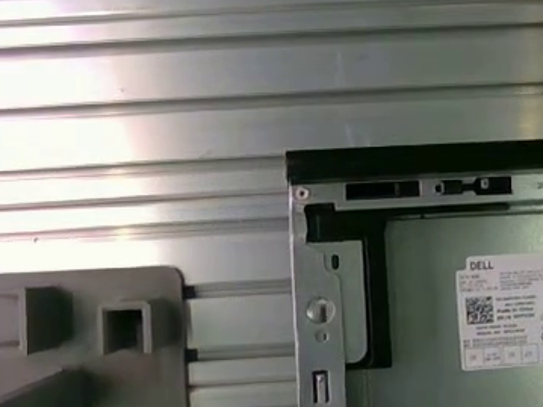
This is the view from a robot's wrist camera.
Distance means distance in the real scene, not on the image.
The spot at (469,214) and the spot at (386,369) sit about 0.066 meters from each other.
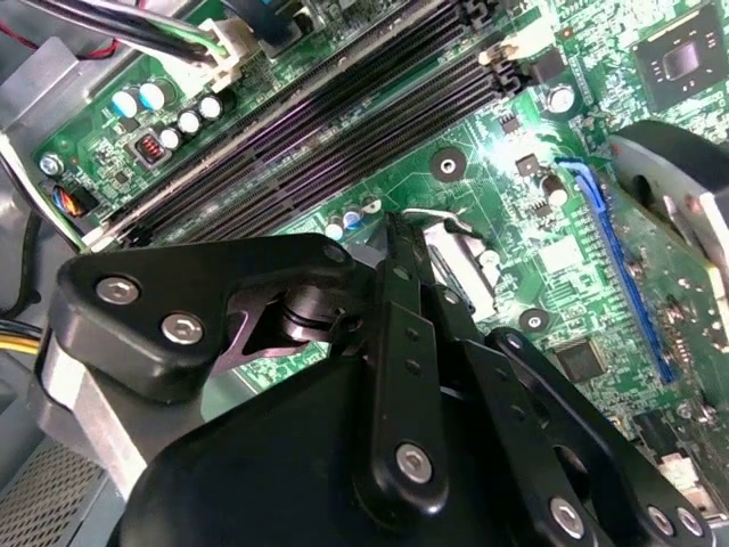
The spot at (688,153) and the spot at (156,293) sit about 0.108 meters from each other.
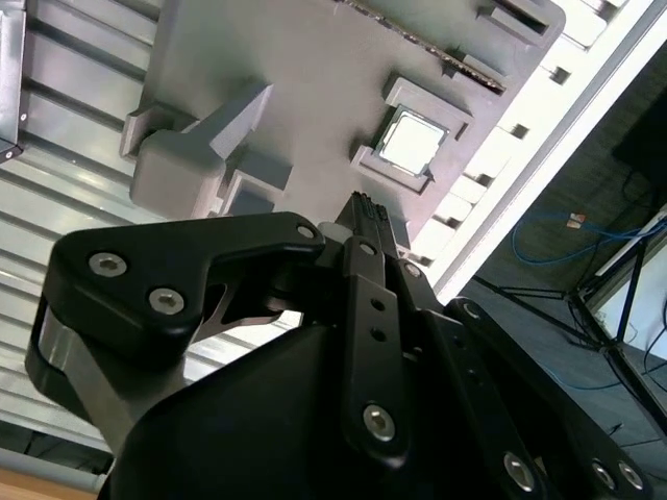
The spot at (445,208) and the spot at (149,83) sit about 0.224 meters from each other.
